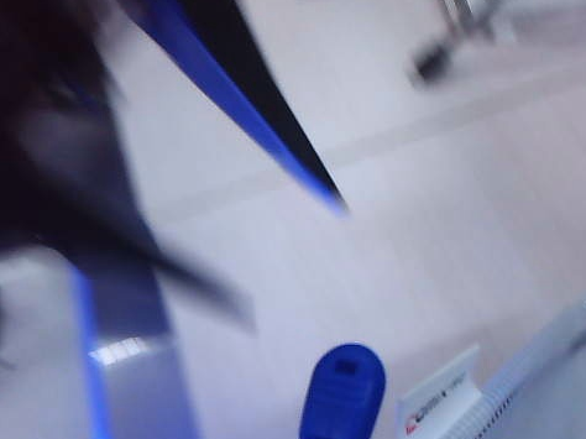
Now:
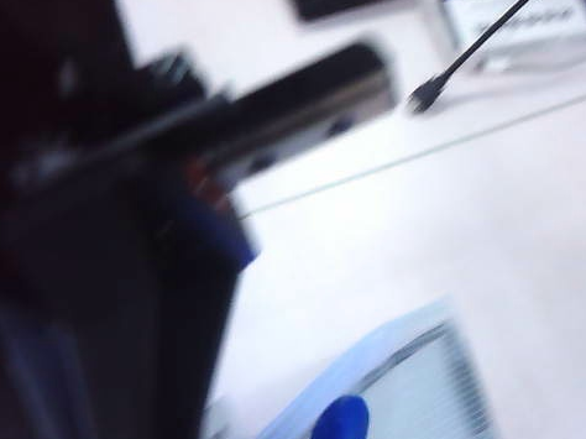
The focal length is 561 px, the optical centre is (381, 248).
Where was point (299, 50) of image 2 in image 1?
[299, 16]
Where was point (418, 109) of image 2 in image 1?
[423, 80]
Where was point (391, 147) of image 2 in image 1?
[394, 121]
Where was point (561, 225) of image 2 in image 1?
[573, 205]
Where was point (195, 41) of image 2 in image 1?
hidden
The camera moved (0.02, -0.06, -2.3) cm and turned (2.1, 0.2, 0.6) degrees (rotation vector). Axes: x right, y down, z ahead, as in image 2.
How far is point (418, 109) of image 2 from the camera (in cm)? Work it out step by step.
Same point in image 1: (423, 80)
Lens distortion: small
With the camera's turn undone = (423, 80) rotated by (-2.1, -0.2, -0.6) degrees = (419, 102)
Shift in y = 102 - 109 = -7 px, too small to triangulate
Depth by eye ≈ 53.1 cm
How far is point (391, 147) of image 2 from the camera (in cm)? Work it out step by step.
Same point in image 1: (394, 121)
Lens distortion: small
With the camera's turn undone = (394, 121) rotated by (-2.1, -0.2, -0.6) degrees = (391, 142)
Shift in y = 142 - 147 = -5 px, too small to triangulate
Depth by eye ≈ 51.4 cm
